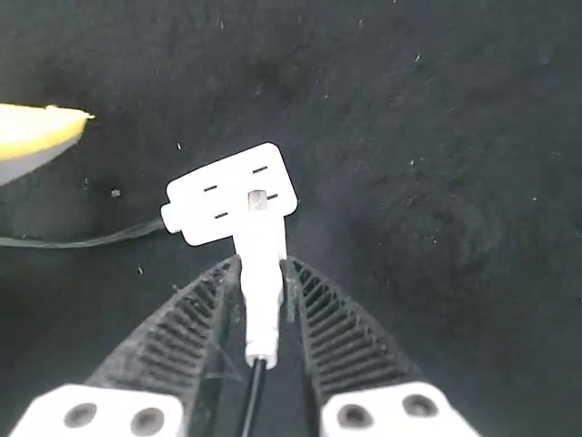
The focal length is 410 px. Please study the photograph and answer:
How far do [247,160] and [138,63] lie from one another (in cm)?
6.3

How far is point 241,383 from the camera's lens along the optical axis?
0.193 m

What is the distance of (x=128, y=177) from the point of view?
181 mm

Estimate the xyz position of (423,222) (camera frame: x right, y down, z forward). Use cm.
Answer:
(6.2, 0.5, 18.6)

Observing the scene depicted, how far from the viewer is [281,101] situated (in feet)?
0.586

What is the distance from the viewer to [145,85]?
176mm

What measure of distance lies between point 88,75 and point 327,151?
107 mm

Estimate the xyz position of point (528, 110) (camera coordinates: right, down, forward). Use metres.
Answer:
(0.106, -0.044, 0.182)

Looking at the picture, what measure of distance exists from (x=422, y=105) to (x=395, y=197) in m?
0.041

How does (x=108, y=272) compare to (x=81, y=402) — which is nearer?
(x=81, y=402)

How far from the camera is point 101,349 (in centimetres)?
19.1

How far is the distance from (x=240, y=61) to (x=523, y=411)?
0.208 metres

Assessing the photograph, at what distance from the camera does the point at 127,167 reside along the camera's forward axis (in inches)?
7.12

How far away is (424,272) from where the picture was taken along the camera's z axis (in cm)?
18.8

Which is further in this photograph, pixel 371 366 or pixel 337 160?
pixel 337 160

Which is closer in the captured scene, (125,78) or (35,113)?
(35,113)

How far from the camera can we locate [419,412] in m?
0.076

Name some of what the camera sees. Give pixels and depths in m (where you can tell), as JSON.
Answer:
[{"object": "white outlet block", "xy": [205, 205], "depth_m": 0.170}, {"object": "plug", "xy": [261, 228]}]
